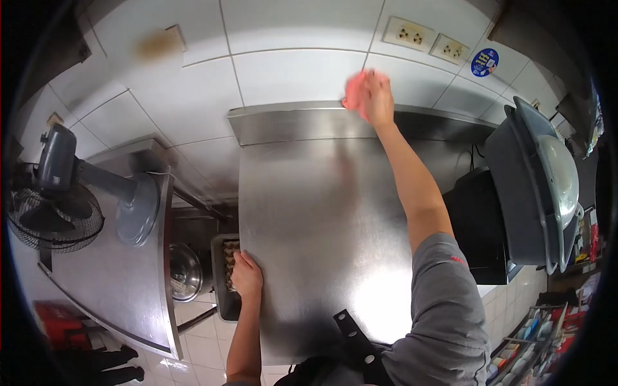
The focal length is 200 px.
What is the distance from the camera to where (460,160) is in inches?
27.68

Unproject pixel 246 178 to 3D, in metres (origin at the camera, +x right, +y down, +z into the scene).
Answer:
(-0.187, -0.035, 0.573)

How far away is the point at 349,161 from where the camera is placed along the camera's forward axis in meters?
0.752

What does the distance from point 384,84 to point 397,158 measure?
18.1 cm

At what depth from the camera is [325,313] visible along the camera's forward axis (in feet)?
1.505

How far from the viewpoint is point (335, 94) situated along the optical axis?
538 millimetres

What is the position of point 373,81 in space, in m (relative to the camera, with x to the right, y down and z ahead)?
(0.153, -0.260, 0.403)

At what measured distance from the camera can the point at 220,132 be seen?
0.530 meters

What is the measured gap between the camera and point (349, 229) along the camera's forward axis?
533mm

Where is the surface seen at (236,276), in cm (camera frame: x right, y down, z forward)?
(-18.3, 21.9, 44.3)

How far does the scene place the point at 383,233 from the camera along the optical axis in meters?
0.536

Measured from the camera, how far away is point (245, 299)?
415 mm

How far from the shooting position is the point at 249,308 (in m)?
0.397

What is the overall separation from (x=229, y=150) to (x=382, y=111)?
510mm
